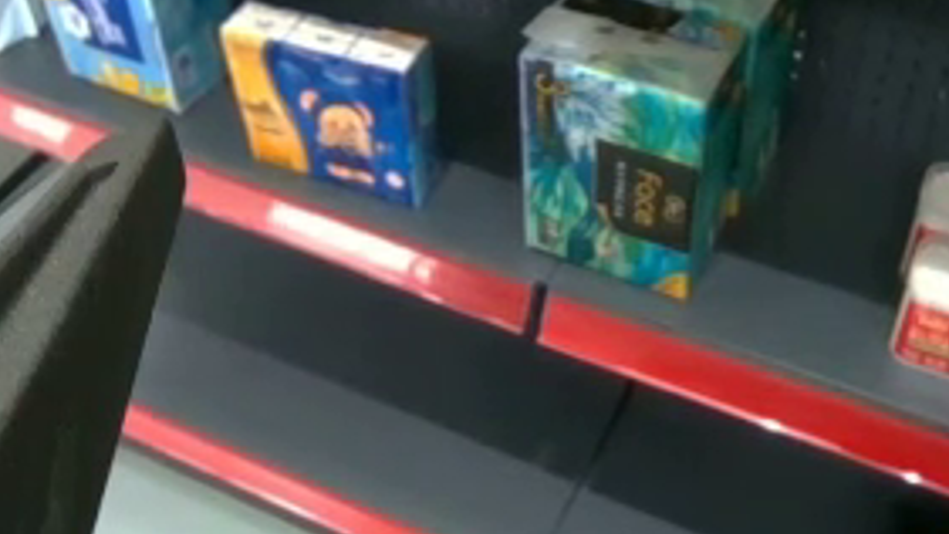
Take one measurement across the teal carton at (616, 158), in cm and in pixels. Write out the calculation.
Physical span ≈ 19.0 cm
Opposite edges: (594, 268), (647, 6)
Apparent span = √((647 − 594)² + (268 − 6)²) = 267 px
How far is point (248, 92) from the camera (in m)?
0.844
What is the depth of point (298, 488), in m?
1.081
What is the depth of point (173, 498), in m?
1.176
